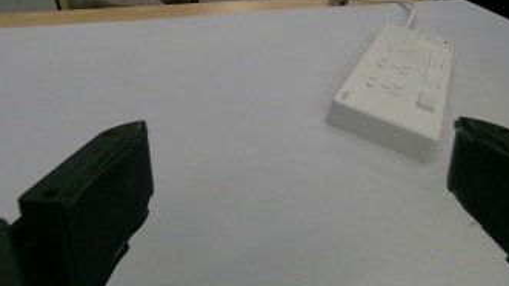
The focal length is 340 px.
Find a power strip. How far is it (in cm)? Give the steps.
Pixel: (388, 106)
Endpoints: (355, 71), (444, 103)
Span in pixels = sqrt((444 - 355)^2 + (103 - 71)^2) = 95 px
Real span ≈ 8.1 cm
Distance = focal length * real span / span in pixels = 340 * 8.1 / 95 = 29.0 cm
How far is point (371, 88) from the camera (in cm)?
29.1
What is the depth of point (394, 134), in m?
0.260
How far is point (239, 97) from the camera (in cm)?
30.1
